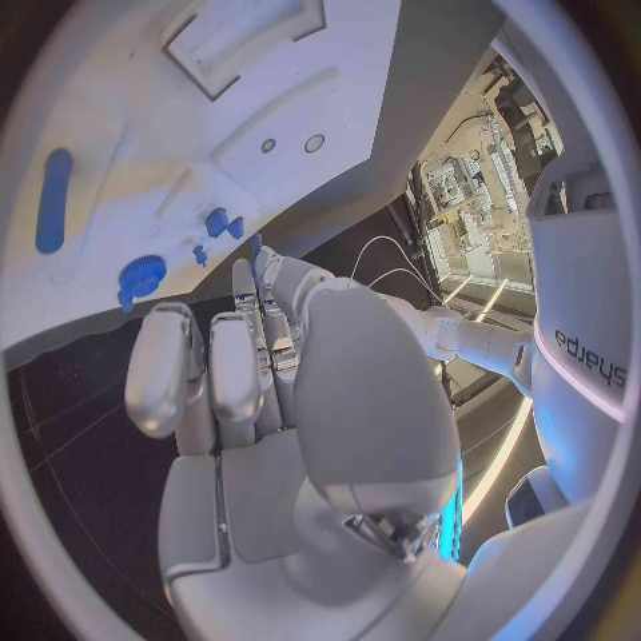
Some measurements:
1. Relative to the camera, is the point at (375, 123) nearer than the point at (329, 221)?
Yep.
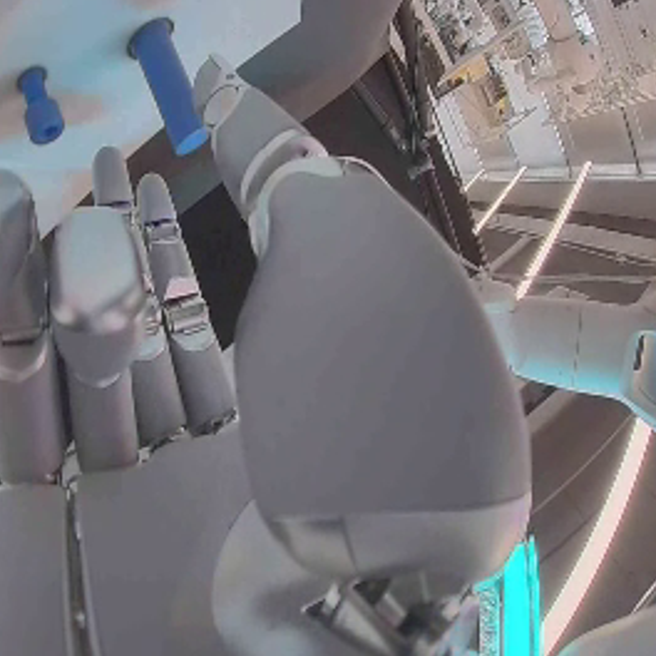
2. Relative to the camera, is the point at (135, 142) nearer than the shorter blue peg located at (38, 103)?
Nope.
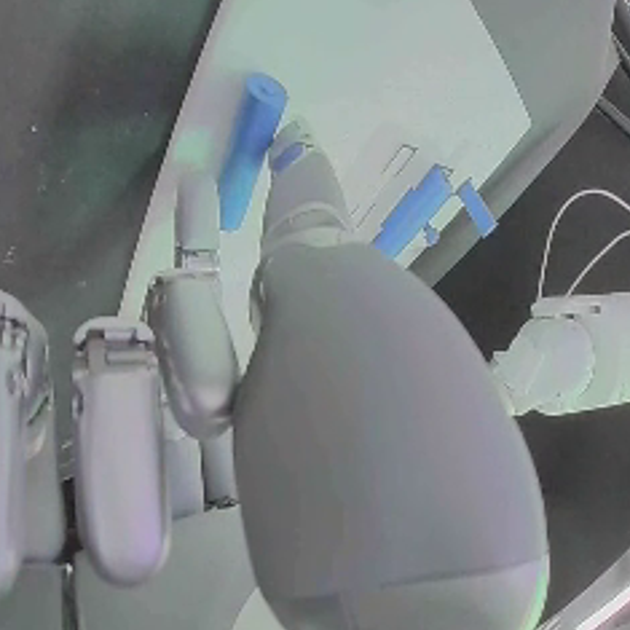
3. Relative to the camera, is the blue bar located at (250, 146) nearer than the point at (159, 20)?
Nope.
